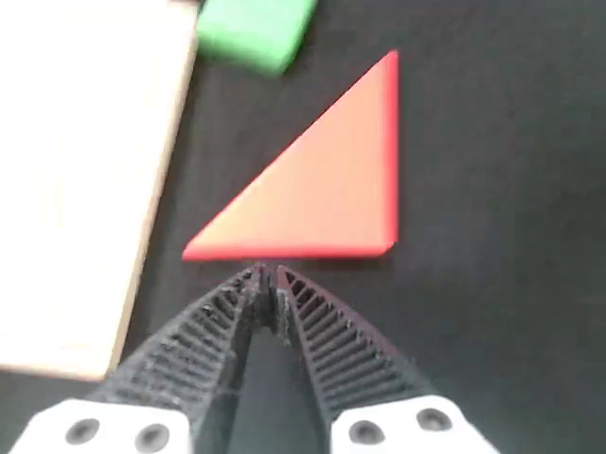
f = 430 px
(1) In this picture, how far from the camera is point (x=263, y=99)? Report lengths in meters. Round it. Leave out the unit.
Solution: 0.16
(2) In this picture, how far from the camera is point (x=580, y=92)? Report lengths in meters. Round it. Leave out the unit.
Solution: 0.16
(3) In this picture, how far from the camera is point (x=446, y=106)? Report lengths in meters. Round it. Leave out the unit.
Solution: 0.16
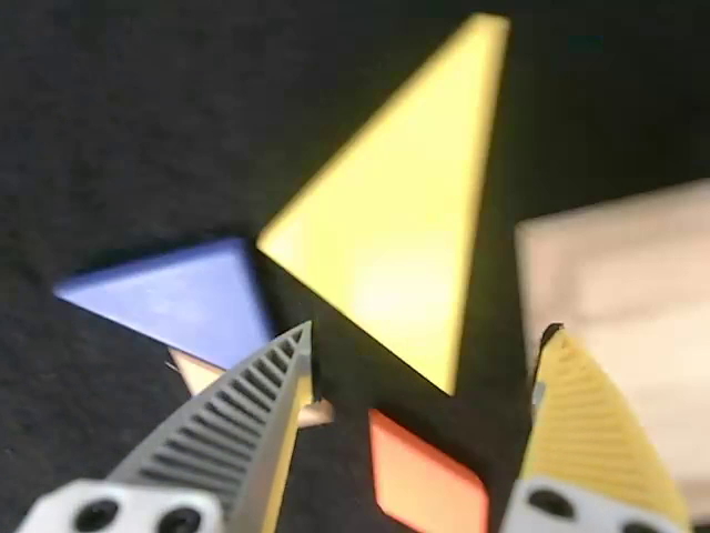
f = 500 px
(4) In this picture, how far from the camera is point (x=298, y=111)? Report lengths in meters. Round it. Leave out the unit.
Solution: 0.11
(5) In this picture, how far from the camera is point (x=594, y=132)? Report lengths in meters. Round it. Leave out the unit.
Solution: 0.11
(6) In this picture, how far from the camera is point (x=610, y=362)? Report lengths in meters. Round it. Leave out the unit.
Solution: 0.14
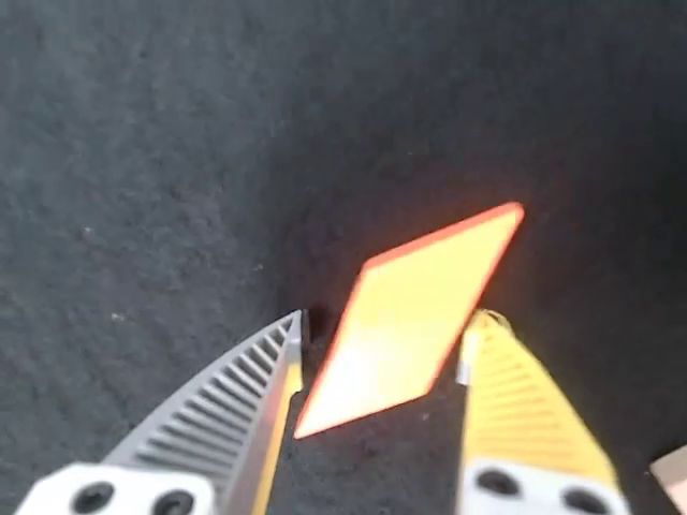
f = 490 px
(7) In this picture, how far from the camera is point (x=308, y=256)? Report lengths in meters. Round it. Leave out the unit.
Solution: 0.11
(8) In this picture, how far from the camera is point (x=22, y=115)? Report lengths in meters. Round it. Leave out the unit.
Solution: 0.10
(9) In this picture, how far from the camera is point (x=414, y=347)? Report lengths in meters. Round it. Leave out the unit.
Solution: 0.12
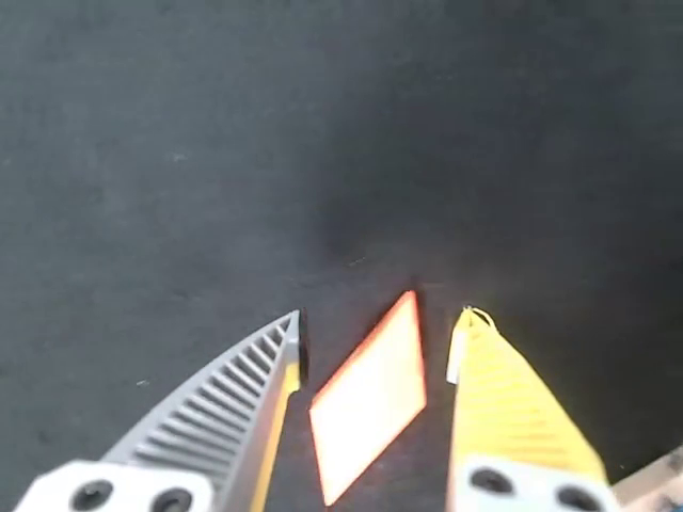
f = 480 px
(10) In this picture, how far from the camera is point (x=529, y=253)? Report lengths in meters. Round it. Leave out the unit.
Solution: 0.13
(11) In this picture, how far from the camera is point (x=460, y=194)? Report lengths in meters. Round it. Leave out the unit.
Solution: 0.13
(12) In this picture, how far from the camera is point (x=578, y=228)? Report lengths in meters. Round it. Leave out the unit.
Solution: 0.12
